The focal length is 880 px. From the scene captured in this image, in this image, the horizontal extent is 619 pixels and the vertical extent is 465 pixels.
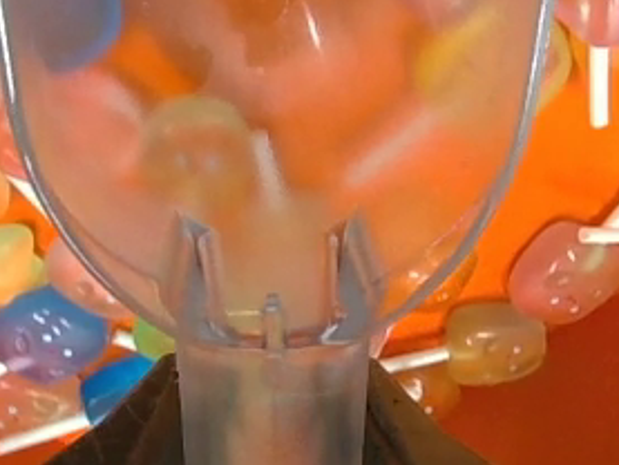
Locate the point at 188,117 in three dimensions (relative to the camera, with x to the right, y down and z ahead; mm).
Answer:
(-14, -13, 104)

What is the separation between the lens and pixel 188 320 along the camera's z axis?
0.354 feet

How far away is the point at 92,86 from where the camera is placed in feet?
0.339

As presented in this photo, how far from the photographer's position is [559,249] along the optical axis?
179mm

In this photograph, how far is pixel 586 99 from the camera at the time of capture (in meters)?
0.155

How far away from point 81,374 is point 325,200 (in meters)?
0.092

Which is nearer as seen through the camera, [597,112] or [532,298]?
[597,112]

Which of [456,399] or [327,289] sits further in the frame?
[456,399]

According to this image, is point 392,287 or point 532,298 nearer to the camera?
point 392,287

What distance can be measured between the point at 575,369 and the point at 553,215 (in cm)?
3.6

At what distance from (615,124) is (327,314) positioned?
79mm

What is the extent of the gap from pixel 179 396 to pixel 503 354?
3.63 inches

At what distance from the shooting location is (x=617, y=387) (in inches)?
7.10

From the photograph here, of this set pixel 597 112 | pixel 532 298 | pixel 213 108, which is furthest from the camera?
pixel 532 298

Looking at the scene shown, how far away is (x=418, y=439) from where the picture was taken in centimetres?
10.3

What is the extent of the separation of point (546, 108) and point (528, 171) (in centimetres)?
1.4

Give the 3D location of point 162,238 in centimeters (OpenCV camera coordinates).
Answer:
(-1.8, 0.1, 10.6)

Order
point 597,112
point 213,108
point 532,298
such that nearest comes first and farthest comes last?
point 213,108 → point 597,112 → point 532,298

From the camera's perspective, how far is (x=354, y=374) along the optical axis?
114mm

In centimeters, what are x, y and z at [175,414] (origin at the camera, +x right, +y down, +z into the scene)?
(-1.8, 2.4, 11.4)

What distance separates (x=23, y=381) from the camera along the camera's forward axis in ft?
0.577

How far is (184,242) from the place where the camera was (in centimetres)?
10.6
